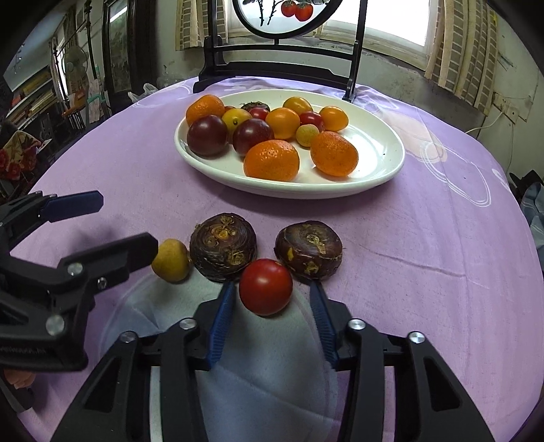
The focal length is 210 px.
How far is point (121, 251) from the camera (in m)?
0.077
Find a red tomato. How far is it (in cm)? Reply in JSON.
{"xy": [265, 286], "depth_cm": 10.2}
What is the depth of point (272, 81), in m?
0.392
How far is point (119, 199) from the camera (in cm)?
17.1
